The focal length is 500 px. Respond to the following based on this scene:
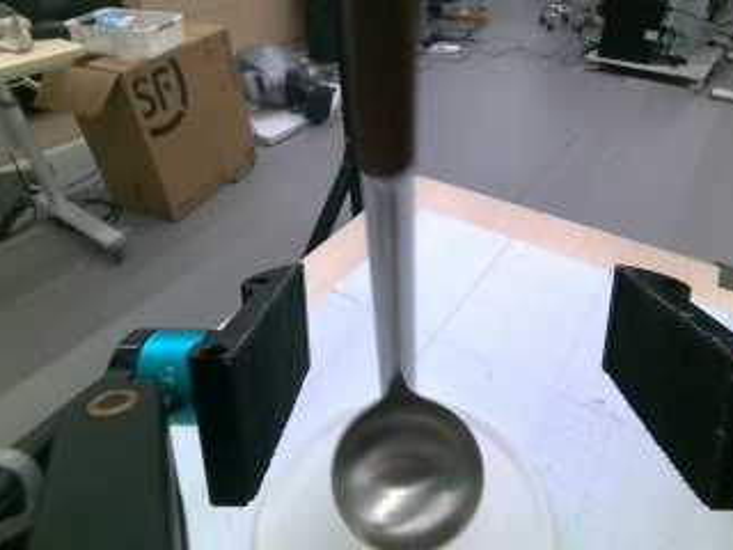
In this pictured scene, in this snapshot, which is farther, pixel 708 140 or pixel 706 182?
pixel 708 140

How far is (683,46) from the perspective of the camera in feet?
9.532

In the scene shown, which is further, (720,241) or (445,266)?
(720,241)

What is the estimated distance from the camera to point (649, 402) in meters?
0.089

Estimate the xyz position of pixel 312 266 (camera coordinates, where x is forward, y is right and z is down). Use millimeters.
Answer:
(625, -65, -10)

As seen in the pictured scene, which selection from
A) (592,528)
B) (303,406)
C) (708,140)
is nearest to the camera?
(592,528)

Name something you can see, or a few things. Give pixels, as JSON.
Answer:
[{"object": "ladle", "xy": [406, 475]}]

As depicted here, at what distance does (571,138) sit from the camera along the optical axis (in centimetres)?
224.4

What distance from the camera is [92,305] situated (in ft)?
5.017

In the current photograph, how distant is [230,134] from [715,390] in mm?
2104

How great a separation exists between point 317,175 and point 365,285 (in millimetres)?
1602

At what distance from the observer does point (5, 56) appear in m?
1.278

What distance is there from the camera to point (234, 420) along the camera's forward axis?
6.9cm

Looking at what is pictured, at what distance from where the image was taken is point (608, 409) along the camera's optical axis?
42.1 cm

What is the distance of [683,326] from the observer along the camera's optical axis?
0.078 metres

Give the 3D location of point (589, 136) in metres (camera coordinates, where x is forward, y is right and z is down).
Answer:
(2.252, 1.051, -0.653)

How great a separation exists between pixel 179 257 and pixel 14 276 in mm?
493

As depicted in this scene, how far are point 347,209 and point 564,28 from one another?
2.989 m
